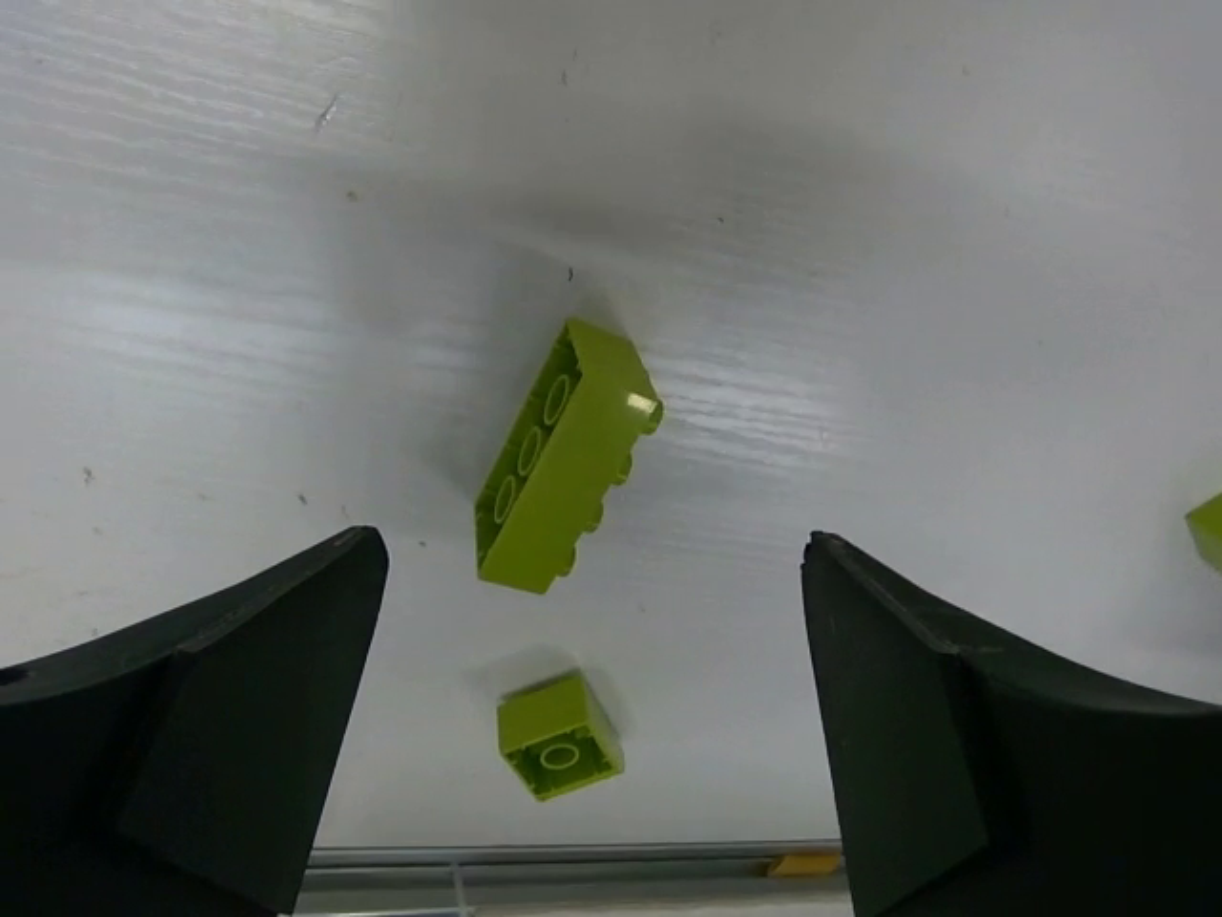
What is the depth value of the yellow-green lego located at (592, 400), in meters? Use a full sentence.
The z-distance from the camera to the yellow-green lego located at (592, 400) is 0.168 meters.
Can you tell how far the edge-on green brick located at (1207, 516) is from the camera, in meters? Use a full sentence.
Measured from the camera, the edge-on green brick located at (1207, 516) is 0.269 meters away.
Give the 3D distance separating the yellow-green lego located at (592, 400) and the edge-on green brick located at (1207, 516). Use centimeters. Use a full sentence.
The 3D distance between the yellow-green lego located at (592, 400) and the edge-on green brick located at (1207, 516) comes to 24.4 centimeters.
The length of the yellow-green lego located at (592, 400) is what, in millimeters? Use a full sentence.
At its longest, the yellow-green lego located at (592, 400) measures roughly 69 millimeters.
